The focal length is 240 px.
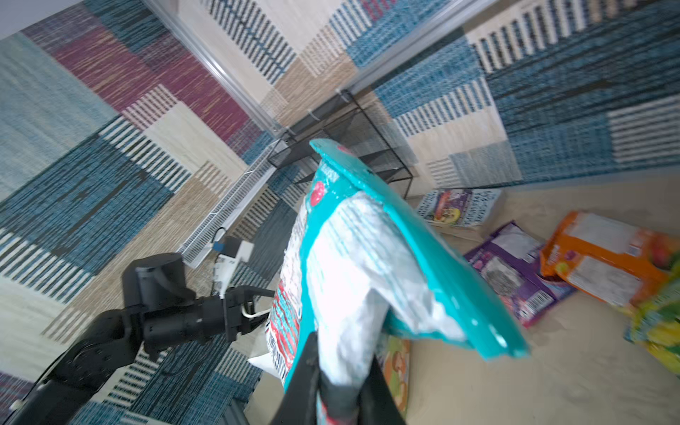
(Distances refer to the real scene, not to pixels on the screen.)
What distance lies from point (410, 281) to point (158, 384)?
87.5cm

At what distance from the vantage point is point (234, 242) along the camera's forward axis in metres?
0.396

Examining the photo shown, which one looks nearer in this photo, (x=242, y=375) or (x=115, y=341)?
(x=115, y=341)

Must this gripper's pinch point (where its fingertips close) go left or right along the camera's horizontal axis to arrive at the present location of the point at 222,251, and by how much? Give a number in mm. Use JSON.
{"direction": "left", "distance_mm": 184}

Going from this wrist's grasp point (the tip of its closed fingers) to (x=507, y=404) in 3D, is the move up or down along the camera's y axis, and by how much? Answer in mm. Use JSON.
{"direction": "down", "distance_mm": 209}

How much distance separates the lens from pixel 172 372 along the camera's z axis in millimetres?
667

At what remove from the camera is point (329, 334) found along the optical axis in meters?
0.072

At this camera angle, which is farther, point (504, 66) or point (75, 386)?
point (504, 66)

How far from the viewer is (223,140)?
2.575ft

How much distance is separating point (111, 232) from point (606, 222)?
3.320 ft

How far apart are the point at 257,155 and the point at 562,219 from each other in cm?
82.8

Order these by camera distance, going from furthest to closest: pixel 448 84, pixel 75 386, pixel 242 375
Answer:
1. pixel 242 375
2. pixel 448 84
3. pixel 75 386

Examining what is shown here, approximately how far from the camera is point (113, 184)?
0.613 meters

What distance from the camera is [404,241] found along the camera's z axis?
0.243ft

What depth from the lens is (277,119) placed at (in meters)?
0.842

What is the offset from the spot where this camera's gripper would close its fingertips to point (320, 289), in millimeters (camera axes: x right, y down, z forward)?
(-4, -25, -12)

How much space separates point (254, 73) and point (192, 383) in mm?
871

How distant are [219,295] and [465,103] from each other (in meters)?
0.576

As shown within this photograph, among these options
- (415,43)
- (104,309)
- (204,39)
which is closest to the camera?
(415,43)

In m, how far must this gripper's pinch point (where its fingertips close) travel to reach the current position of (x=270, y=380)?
0.748

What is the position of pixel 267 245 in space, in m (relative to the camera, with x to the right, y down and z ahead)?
(-0.244, 0.121, 0.852)

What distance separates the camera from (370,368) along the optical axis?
72 mm

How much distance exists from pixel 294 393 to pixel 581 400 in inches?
17.12

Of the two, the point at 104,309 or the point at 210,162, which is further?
the point at 210,162

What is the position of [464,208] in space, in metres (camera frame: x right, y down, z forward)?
(0.305, -0.003, 0.572)

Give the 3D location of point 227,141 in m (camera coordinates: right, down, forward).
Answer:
(-0.360, -0.211, 0.791)

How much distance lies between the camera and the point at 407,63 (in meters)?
0.495
